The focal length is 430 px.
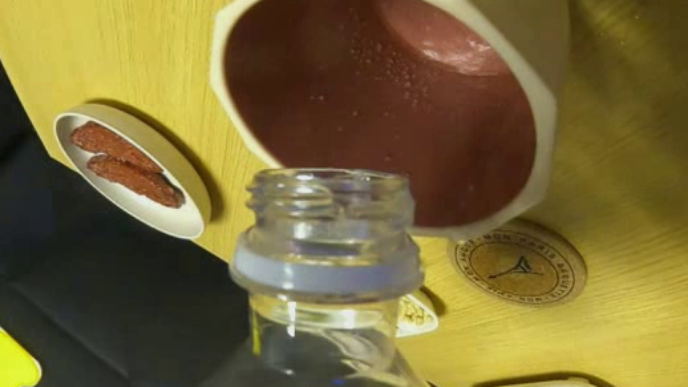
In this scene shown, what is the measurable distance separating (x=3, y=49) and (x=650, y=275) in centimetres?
63.7

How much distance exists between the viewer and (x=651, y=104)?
0.152m

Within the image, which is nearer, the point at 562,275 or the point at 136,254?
the point at 562,275

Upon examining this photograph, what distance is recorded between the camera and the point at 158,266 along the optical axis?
2.161ft

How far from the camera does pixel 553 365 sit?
36.8 cm

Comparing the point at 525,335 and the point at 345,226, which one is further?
the point at 525,335

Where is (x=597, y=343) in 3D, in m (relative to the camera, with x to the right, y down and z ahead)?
(0.220, 0.130, 0.306)

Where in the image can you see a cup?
(387, 92)

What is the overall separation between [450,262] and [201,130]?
0.767 ft

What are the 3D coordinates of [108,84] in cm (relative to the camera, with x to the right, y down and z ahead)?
(-20.6, -12.8, 34.6)

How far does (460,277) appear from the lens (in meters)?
0.326

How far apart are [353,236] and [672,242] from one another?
0.715ft

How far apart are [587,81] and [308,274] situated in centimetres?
16.4

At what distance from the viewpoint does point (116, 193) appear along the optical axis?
47.7cm

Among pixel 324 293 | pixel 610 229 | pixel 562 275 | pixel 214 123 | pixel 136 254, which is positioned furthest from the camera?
pixel 136 254

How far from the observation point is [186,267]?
2.180ft

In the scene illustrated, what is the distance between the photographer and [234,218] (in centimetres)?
46.5

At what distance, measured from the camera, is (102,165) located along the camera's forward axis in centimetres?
43.5
